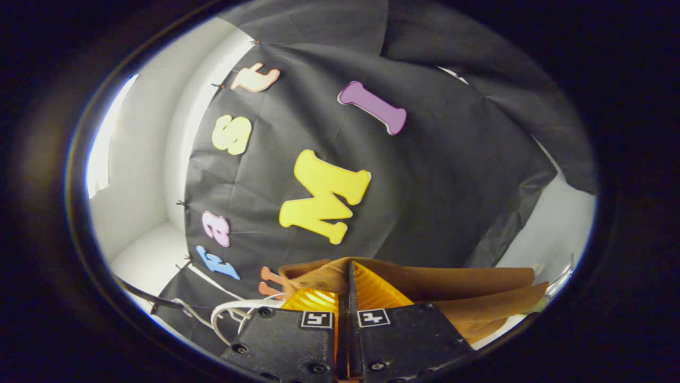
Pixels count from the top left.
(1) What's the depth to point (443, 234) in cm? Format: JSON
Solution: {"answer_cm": 64.4}
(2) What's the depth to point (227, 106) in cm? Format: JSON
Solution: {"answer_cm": 60.3}
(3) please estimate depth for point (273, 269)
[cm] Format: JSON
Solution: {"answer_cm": 67.8}
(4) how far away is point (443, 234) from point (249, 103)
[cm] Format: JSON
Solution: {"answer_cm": 111.5}
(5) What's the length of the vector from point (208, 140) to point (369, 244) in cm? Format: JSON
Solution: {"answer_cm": 96.7}
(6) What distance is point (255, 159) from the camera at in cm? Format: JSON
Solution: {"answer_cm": 62.5}
